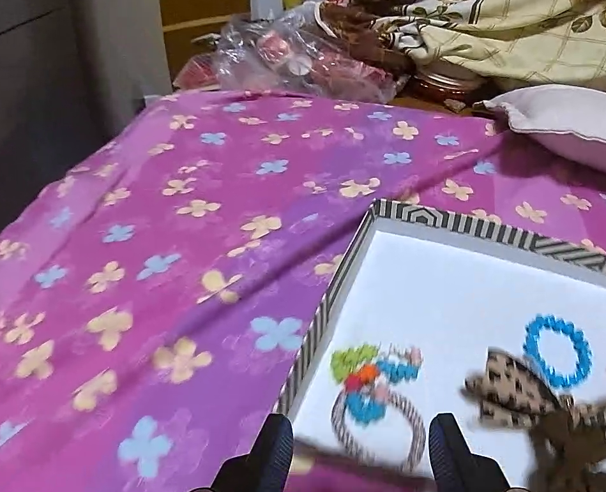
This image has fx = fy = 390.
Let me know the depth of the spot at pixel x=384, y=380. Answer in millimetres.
It's roughly 235 millimetres from the lens.
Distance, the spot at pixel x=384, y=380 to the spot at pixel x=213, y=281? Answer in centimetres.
Around 15.7 centimetres.
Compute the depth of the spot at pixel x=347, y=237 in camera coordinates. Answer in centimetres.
36.0 centimetres from the camera.
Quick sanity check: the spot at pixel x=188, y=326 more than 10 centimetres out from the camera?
Yes
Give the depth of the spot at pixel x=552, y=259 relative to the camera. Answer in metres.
Its depth is about 0.300 metres.
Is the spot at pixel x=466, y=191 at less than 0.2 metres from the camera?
No
